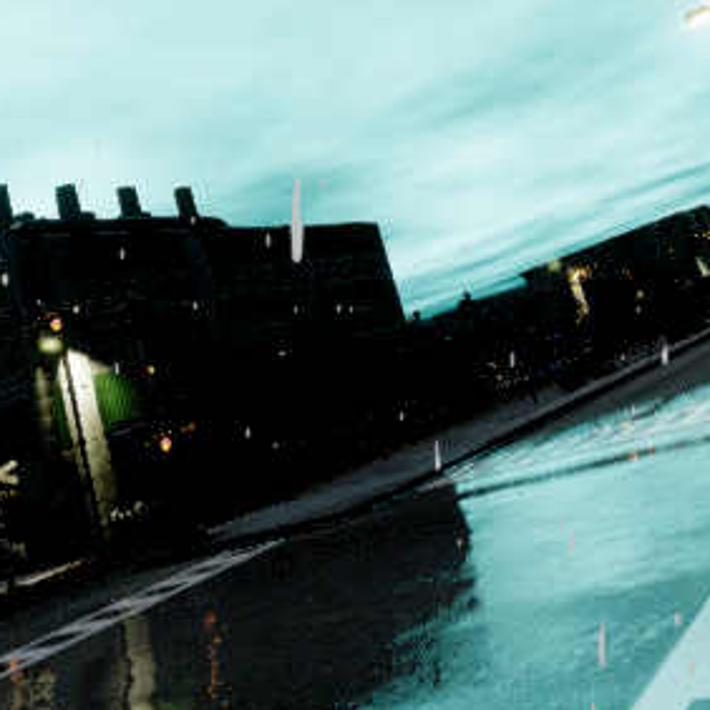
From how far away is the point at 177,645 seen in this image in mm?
16583

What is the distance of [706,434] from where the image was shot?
58.4 ft

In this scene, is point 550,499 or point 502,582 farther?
point 550,499

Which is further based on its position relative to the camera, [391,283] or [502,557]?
[391,283]

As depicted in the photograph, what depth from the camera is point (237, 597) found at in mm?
19148

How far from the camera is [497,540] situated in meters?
15.2

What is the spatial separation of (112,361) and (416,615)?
110 ft

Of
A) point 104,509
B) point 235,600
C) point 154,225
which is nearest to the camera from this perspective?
point 235,600

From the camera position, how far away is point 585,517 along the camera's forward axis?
1438cm

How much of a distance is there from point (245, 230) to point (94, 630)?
106 ft

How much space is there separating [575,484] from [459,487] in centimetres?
627

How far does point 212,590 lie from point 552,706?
47.9ft

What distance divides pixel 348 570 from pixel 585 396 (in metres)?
21.2

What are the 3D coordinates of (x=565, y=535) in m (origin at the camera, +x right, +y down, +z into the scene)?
(3.53, 2.84, 13.70)

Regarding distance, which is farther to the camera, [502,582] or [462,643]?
[502,582]

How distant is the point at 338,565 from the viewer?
18.6 m

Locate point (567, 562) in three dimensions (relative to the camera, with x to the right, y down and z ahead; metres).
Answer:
(3.13, 2.87, 12.07)

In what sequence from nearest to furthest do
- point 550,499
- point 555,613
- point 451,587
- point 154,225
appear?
1. point 555,613
2. point 451,587
3. point 550,499
4. point 154,225

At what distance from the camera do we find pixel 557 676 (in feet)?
27.5

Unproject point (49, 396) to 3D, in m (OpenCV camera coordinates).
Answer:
(-13.63, 1.35, 41.52)

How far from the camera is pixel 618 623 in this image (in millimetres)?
9066

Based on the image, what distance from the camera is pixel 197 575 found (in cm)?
2500

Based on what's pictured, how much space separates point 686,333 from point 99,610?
158ft
